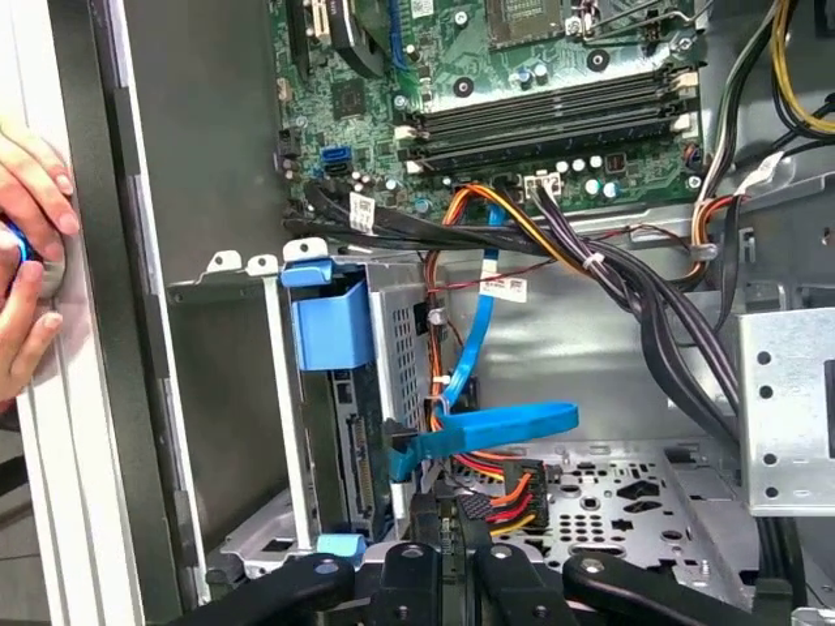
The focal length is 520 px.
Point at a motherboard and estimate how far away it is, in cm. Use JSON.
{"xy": [412, 98], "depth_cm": 31.5}
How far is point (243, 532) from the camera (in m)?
0.229
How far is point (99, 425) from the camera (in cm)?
42.9
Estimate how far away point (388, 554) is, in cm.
11.0
